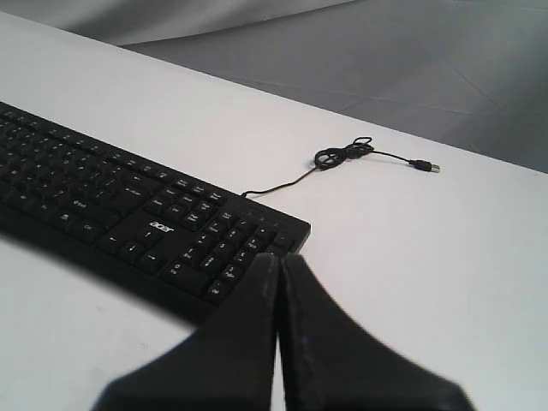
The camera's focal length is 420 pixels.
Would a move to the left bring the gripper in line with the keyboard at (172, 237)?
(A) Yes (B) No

(A) Yes

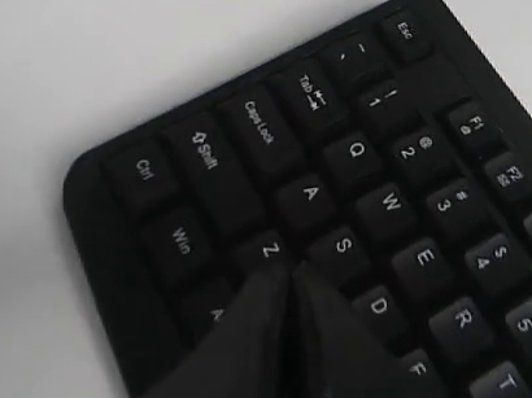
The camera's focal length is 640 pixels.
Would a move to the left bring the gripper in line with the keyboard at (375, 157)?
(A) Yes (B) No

(B) No

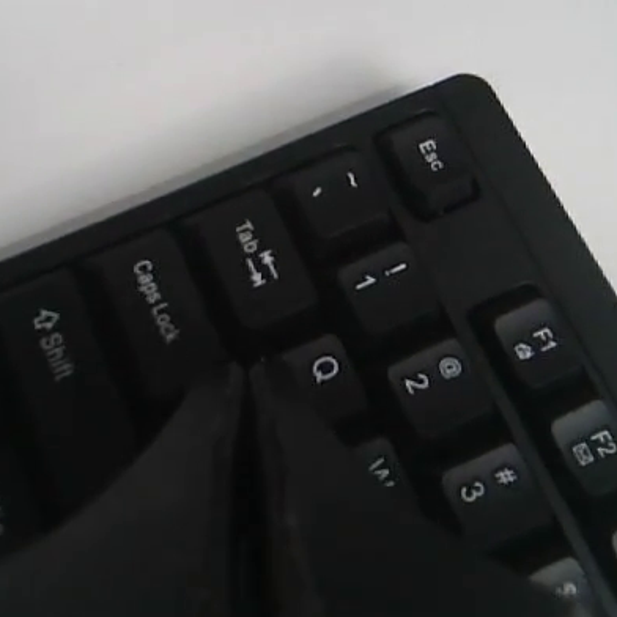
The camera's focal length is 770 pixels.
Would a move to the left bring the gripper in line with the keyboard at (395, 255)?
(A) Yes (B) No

(B) No

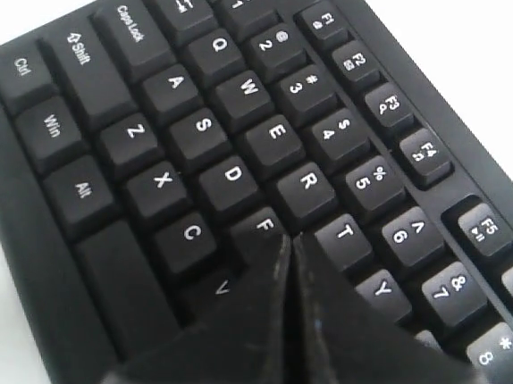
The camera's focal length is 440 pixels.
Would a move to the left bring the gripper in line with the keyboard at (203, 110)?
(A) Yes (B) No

(A) Yes

